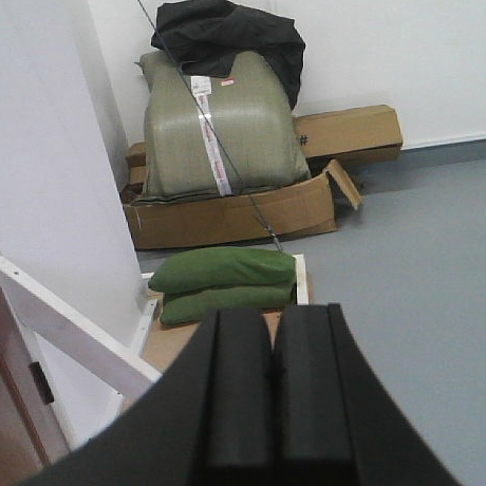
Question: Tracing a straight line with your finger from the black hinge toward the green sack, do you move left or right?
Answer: Right.

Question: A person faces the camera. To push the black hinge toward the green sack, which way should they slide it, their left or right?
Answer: Left.

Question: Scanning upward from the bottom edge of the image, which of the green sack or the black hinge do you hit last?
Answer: The green sack.

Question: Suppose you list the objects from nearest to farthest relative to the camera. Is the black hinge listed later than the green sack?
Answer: No.

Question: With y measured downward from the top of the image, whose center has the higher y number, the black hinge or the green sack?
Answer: The black hinge.

